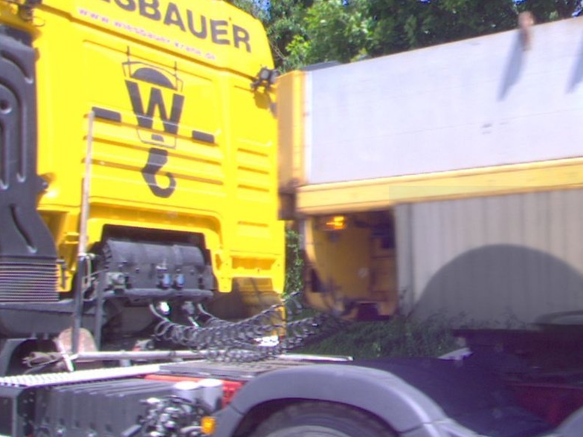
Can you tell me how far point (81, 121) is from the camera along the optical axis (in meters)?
4.87

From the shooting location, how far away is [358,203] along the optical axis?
2.43 meters

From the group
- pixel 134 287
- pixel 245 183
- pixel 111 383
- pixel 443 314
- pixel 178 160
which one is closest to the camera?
pixel 443 314

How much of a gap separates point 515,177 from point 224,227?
381 cm

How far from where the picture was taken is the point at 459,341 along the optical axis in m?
2.73

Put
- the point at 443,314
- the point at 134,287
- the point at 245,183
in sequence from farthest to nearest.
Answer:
the point at 245,183, the point at 134,287, the point at 443,314

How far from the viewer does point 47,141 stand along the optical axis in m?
4.72

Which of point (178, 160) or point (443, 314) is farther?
point (178, 160)

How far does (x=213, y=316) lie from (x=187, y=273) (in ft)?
2.71

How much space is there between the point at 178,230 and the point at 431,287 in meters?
2.89

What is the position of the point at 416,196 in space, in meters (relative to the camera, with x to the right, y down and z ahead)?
(0.39, -0.07, 2.27)

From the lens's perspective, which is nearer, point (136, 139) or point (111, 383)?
point (111, 383)

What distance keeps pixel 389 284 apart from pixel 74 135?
8.73 feet

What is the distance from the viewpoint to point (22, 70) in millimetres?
4616

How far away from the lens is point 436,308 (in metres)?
2.77

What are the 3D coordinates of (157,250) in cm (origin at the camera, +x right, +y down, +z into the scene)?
(-88, 22, 523)

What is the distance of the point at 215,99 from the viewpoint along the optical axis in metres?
5.73

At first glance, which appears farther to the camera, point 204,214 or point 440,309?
point 204,214

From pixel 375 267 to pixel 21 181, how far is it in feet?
8.19

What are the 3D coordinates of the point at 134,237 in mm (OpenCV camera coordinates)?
(-1064, 136, 5430)

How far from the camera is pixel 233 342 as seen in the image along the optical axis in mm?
4950

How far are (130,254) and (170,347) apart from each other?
2.61 ft

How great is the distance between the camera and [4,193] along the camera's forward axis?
449 centimetres
